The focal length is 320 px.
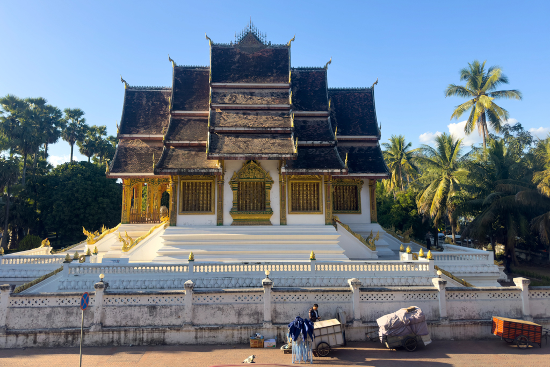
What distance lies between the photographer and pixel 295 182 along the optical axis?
53.0 ft

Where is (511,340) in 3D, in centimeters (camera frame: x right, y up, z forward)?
(638, -425, 859)

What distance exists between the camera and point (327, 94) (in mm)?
19828

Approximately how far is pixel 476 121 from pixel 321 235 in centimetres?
2381

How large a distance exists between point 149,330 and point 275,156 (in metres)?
8.79

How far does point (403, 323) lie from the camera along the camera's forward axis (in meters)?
8.24

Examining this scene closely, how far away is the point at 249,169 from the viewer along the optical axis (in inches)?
623

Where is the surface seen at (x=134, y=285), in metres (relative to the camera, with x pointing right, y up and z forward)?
(-4.66, -3.36, 10.52)

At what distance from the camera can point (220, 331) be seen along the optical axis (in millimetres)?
8766

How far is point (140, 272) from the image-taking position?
11039mm

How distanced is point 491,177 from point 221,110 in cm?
1812

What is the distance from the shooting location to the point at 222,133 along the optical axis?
16.1 metres

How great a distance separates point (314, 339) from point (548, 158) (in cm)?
1810

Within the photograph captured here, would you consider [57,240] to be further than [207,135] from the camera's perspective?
Yes

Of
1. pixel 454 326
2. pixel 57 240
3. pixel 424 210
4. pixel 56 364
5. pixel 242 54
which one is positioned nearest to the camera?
pixel 56 364

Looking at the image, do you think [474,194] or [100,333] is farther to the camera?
[474,194]

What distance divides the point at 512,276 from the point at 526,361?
42.5 ft

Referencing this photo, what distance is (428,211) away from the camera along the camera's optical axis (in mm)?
24547

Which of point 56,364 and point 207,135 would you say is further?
point 207,135

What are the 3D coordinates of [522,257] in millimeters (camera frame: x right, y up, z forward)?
(18038, -5366, 23203)

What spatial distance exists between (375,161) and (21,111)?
32.6 meters

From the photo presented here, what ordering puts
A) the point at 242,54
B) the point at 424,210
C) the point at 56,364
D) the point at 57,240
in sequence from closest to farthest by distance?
1. the point at 56,364
2. the point at 242,54
3. the point at 424,210
4. the point at 57,240

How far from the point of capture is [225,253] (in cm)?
1428
